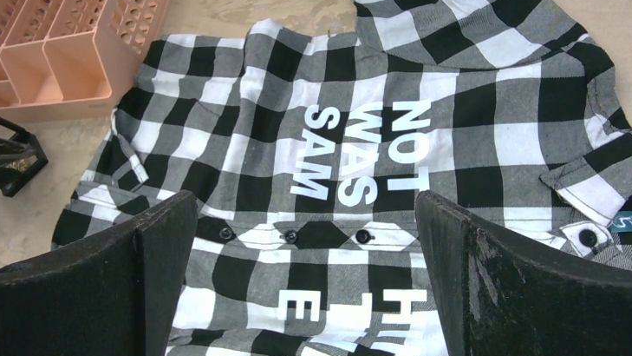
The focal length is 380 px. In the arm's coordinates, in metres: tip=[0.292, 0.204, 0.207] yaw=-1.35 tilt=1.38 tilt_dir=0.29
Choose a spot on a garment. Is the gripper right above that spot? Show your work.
Garment: pixel (452, 101)
Where the gripper would land: (382, 278)
Error right in the image ≈ 0.079 m
Error up in the image ≈ 0.149 m
Image right, in the arm's axes = (cos(yaw), sin(yaw)) = (cos(-1.35), sin(-1.35)) = (0.219, -0.976)
Image up, in the arm's axes = (-sin(yaw), cos(yaw)) = (0.976, 0.219)
Move = error right * image right + error up * image up = 0.079 * (0.219, -0.976) + 0.149 * (0.976, 0.219) = (0.163, -0.044) m
Target = tip + move = (0.292, 0.204) + (0.163, -0.044) = (0.455, 0.160) m
Length of the move = sqrt(0.163^2 + (-0.044)^2) = 0.169 m
Lined up (within 0.02 m)? 0.169 >= 0.02, so no
